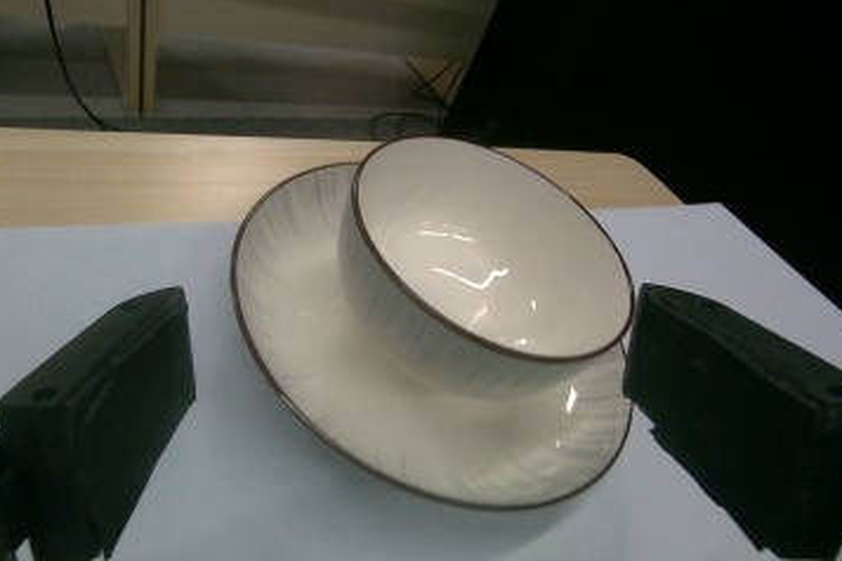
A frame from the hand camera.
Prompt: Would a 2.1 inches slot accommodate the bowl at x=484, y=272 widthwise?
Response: No.

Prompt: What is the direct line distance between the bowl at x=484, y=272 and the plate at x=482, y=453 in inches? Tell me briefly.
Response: The real-world distance between the bowl at x=484, y=272 and the plate at x=482, y=453 is approximately 3.0 inches.

